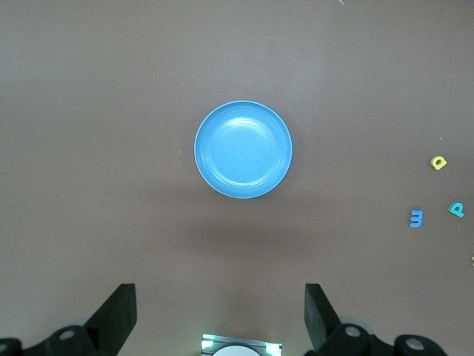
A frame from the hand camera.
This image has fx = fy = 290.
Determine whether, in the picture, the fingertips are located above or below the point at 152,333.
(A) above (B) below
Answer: (A) above
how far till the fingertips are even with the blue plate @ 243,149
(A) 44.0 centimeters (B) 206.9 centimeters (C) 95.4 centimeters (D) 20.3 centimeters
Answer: (A) 44.0 centimeters
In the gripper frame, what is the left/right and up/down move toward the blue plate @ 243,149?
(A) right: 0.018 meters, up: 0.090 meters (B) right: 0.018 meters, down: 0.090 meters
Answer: (A) right: 0.018 meters, up: 0.090 meters
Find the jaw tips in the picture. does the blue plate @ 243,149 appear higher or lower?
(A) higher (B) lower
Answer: (A) higher
